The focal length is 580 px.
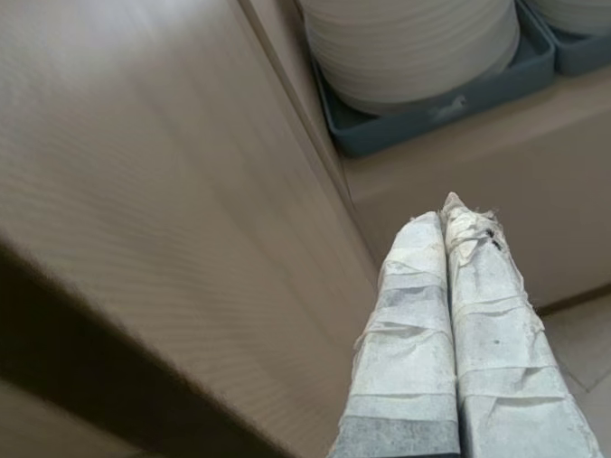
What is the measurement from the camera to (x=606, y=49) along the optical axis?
619mm

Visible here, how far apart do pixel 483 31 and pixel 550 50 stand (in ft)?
0.28

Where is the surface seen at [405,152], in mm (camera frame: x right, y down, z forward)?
(117, -89, 672)

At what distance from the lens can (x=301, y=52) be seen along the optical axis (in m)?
0.71

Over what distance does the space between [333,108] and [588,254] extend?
1.408 feet

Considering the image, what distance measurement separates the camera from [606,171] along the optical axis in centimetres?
67.3

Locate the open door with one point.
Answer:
(68,167)

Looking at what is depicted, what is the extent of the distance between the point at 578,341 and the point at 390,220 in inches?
17.14

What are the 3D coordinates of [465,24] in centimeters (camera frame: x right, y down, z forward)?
(16.9, -21.6, 60.6)

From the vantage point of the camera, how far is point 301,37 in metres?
0.72

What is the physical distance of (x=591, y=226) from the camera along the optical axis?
2.458 ft

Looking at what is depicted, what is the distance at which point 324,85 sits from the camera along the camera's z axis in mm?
722

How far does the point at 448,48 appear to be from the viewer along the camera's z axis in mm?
615

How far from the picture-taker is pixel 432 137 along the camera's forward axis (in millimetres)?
669

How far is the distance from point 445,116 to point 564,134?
0.14 m
